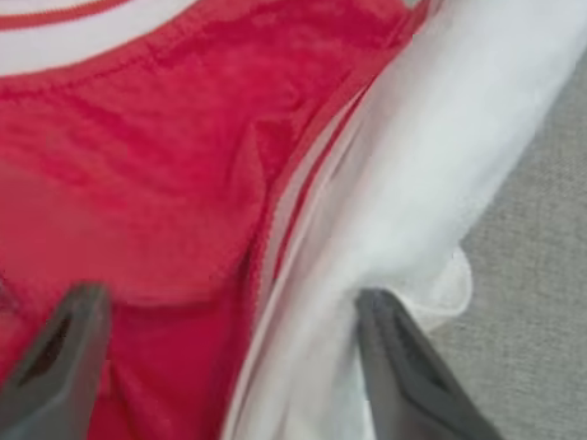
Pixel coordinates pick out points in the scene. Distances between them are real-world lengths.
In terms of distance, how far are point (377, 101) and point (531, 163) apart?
76mm

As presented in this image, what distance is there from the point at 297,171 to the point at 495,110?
4.2cm

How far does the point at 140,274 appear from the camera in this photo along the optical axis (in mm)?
122

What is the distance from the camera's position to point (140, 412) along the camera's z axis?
0.120 m

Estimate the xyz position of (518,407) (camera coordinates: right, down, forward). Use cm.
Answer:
(5.5, 4.6, 16.0)

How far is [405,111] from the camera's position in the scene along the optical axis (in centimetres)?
12.4

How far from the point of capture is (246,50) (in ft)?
0.536

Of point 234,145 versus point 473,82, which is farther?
point 234,145

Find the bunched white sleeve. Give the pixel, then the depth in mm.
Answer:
(414, 172), 121 mm

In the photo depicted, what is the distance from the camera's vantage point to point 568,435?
0.163 meters

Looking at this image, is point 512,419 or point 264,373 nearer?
point 264,373

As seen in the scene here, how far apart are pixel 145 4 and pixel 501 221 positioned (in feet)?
0.360

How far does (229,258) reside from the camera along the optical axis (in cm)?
13.4

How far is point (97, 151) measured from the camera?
0.140 meters

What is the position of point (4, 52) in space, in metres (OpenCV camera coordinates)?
(-0.066, -0.039, 0.138)

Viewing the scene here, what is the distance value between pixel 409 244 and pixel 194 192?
0.170ft

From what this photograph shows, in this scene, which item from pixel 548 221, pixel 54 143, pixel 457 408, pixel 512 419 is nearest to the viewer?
pixel 457 408

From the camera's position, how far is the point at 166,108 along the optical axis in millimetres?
150
